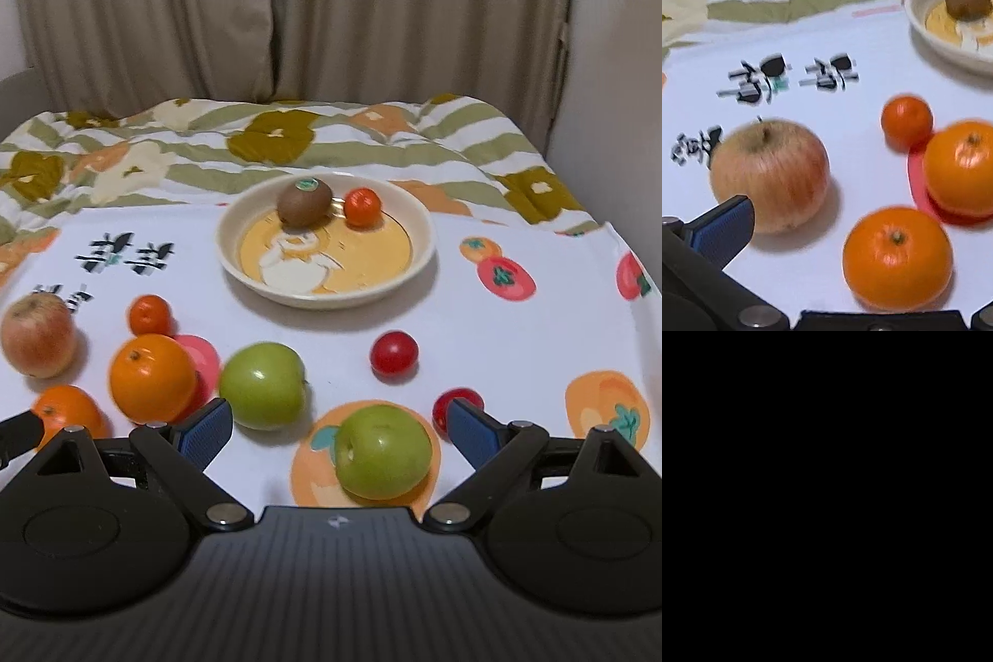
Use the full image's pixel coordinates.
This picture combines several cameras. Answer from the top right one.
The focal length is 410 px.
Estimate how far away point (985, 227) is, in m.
0.235
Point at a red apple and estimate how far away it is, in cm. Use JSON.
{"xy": [769, 175], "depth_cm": 20.6}
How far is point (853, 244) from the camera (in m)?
0.196
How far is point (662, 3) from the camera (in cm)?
87.5
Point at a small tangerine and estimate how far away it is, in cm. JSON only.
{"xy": [907, 122], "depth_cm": 27.1}
